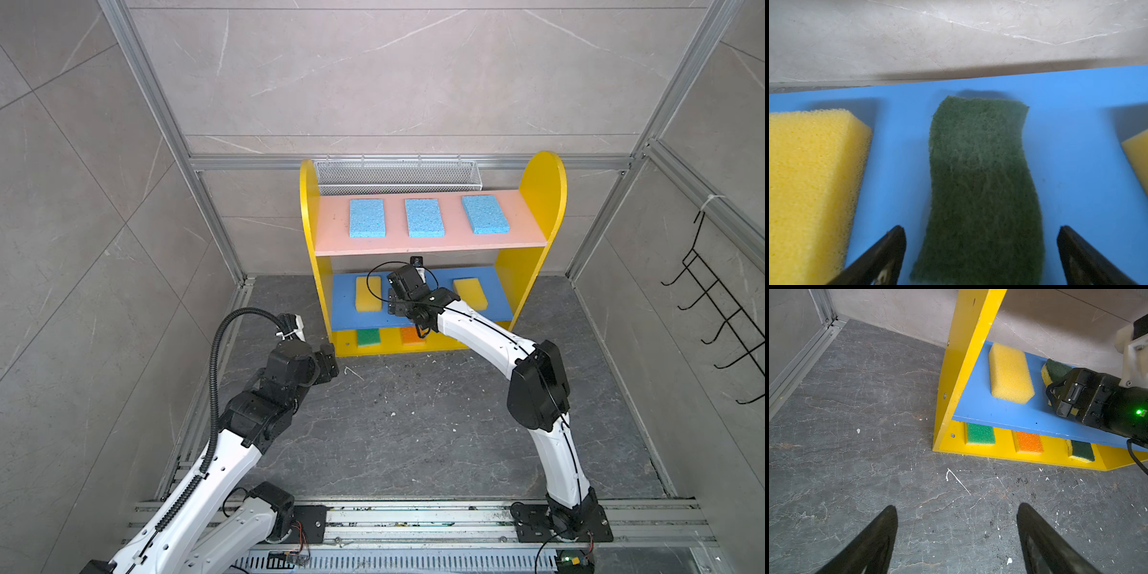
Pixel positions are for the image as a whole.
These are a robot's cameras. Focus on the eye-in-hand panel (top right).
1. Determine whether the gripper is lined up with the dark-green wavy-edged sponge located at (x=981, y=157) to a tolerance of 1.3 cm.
Nope
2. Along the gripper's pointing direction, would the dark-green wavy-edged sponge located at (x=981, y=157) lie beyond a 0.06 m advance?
Nope
